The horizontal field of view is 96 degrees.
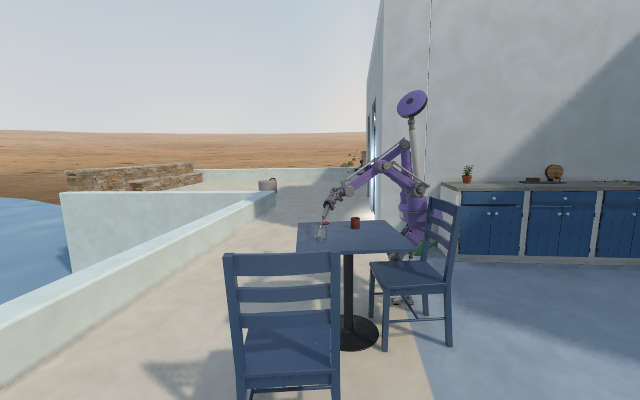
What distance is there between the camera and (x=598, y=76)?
3.359 metres

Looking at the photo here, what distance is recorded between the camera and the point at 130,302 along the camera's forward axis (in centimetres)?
257.6

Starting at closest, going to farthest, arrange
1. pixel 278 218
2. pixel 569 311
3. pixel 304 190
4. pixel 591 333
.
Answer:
pixel 591 333 < pixel 569 311 < pixel 278 218 < pixel 304 190

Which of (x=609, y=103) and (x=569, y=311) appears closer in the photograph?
(x=569, y=311)

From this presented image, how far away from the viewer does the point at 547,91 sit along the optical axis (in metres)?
3.447

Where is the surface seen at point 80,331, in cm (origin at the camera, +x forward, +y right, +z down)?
(210.7, -175.0, 96.1)

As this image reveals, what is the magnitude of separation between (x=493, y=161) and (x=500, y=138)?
29.0 centimetres

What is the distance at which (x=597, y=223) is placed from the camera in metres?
3.089

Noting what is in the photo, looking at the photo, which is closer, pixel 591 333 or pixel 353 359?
pixel 353 359

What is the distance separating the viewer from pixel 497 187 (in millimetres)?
3131

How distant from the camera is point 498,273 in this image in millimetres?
3023

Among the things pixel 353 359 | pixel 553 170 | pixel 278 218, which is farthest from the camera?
pixel 278 218

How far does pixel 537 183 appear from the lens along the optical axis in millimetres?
3340

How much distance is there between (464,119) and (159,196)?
7083 millimetres

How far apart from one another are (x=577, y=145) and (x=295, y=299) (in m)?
4.183

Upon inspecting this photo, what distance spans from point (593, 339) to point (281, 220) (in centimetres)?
450.9

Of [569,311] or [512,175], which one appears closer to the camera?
[569,311]

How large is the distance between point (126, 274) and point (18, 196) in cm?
3313.5

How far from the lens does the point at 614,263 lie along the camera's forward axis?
315.8 cm

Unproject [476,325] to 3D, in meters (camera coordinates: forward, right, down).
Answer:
(2.139, 1.161, 0.931)

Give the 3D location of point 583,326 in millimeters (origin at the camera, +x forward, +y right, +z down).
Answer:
(2101, 1920, 922)

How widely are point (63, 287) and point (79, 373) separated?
0.678 metres

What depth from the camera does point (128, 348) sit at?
196.2cm
